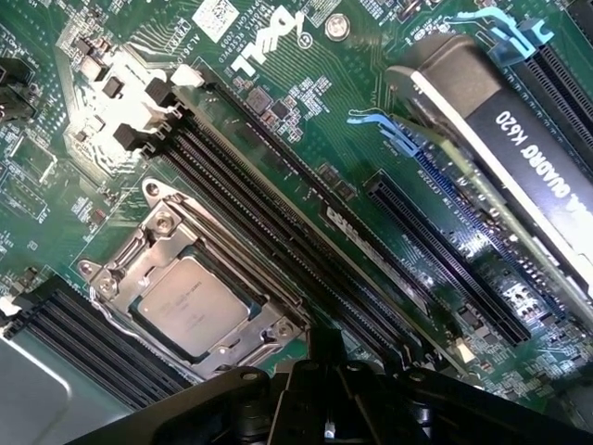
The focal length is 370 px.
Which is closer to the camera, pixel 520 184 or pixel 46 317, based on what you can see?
pixel 520 184

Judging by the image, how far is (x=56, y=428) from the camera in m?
0.18

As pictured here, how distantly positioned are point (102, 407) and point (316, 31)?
0.21 meters

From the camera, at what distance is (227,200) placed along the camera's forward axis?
14.6 centimetres

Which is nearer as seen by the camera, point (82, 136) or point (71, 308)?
point (82, 136)

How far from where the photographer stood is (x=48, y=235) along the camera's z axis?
168 mm

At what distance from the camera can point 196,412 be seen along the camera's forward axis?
0.08m

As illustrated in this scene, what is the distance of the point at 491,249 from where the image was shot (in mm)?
143

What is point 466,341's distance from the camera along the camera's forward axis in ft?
0.52

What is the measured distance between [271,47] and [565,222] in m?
0.10

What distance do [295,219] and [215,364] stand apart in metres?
0.09

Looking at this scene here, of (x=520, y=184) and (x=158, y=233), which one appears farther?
(x=158, y=233)

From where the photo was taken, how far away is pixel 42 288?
16.7cm

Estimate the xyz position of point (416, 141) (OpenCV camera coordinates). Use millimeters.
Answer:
(37, -26, 113)

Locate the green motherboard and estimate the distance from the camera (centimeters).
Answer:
(307, 111), 13.2 centimeters

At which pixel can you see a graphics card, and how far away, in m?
(519, 138), 0.061 m

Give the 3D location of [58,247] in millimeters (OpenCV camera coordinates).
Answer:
(-111, 10, 169)

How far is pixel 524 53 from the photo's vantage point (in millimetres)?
102

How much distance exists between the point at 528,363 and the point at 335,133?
0.436ft
